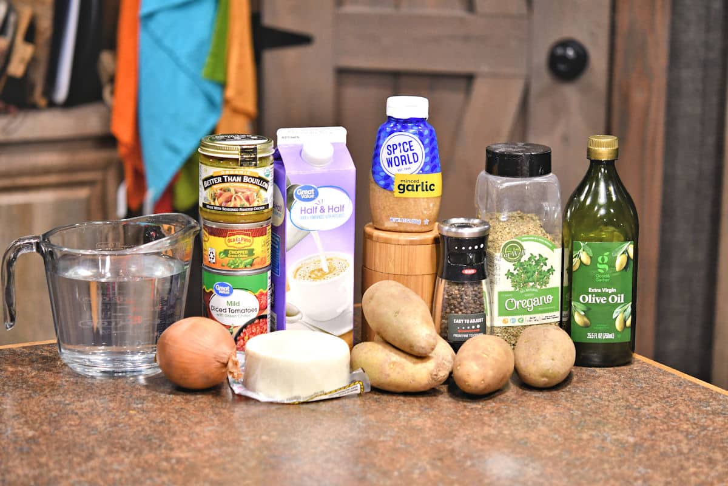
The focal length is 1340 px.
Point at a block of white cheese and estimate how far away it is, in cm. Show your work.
Location: (295, 364)
Opposite edges: (244, 366), (349, 361)
Size in pixels = sqrt((349 - 244)^2 + (366 - 361)^2) = 105 px
Actual size ≈ 11.0 cm
Depth = focal length * actual size / size in pixels = 1340 * 11.0 / 105 = 140.4 cm
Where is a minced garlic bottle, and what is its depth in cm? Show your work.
Location: (405, 169)
Opposite edges: (404, 230), (407, 96)
Size in pixels = sqrt((407 - 404)^2 + (230 - 96)^2) = 134 px
Actual size ≈ 15.2 cm
Depth = focal length * actual size / size in pixels = 1340 * 15.2 / 134 = 152.0 cm
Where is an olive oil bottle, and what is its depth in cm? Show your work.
Location: (601, 262)
Opposite edges: (601, 135), (601, 364)
Size in pixels = 364 - 135 = 229 px
Actual size ≈ 25.8 cm
Depth = focal length * actual size / size in pixels = 1340 * 25.8 / 229 = 151.0 cm
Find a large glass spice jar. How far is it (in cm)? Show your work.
Location: (522, 236)
Opposite edges: (514, 344), (517, 143)
Size in pixels = sqrt((517 - 514)^2 + (344 - 143)^2) = 201 px
Actual size ≈ 22.7 cm
Depth = focal length * actual size / size in pixels = 1340 * 22.7 / 201 = 151.3 cm
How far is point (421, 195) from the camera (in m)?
1.519
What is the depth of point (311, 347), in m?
1.421
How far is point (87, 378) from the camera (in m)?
1.466
